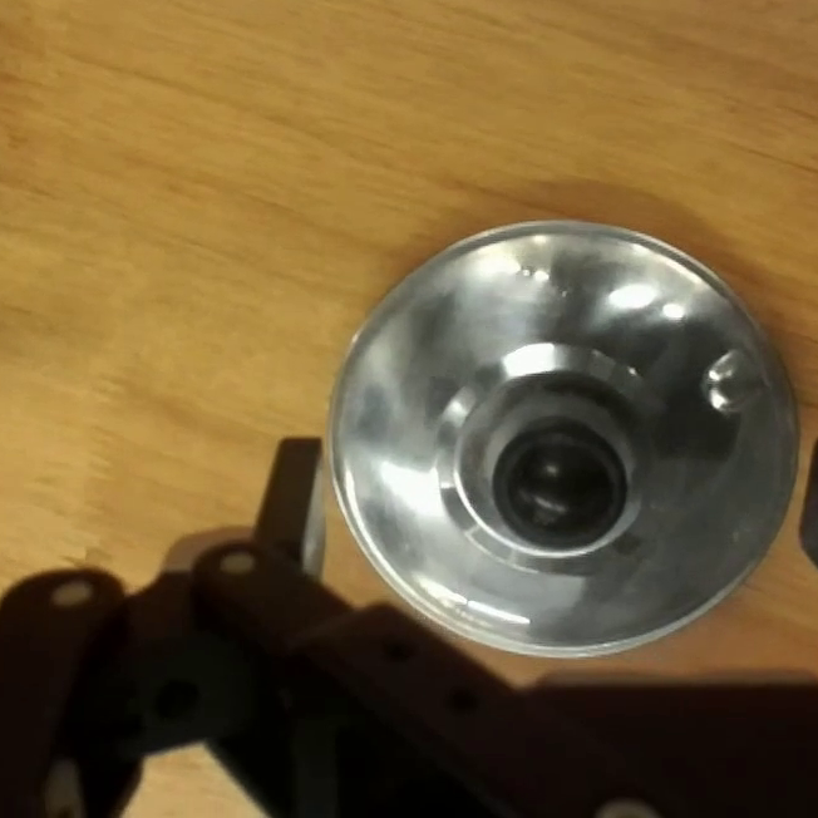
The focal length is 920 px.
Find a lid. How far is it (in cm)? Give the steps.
Pixel: (563, 430)
Edge pixels: (374, 564), (748, 315)
Size in the image = √((748 − 374)² + (564 − 315)²) = 449 px
Actual size ≈ 9.5 cm
Distance = focal length × actual size ÷ size in the image = 920 × 9.5 ÷ 449 = 19.5 cm
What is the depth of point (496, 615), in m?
0.20
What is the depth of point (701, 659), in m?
0.21
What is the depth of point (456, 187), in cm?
19.0
